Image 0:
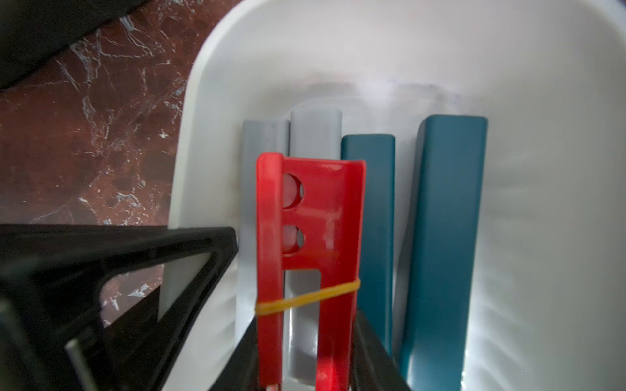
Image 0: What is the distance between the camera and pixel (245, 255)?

12.2 cm.

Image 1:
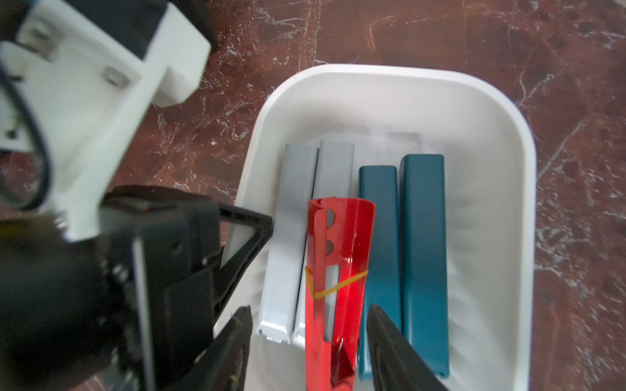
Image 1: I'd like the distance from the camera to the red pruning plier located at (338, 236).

14.6 cm.

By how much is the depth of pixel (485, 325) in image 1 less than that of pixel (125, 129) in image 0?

3.5 cm.

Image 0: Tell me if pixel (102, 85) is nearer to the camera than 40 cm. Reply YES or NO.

YES.

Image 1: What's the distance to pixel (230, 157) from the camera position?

22.3 cm.

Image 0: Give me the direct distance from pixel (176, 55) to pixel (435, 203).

20.4 cm.

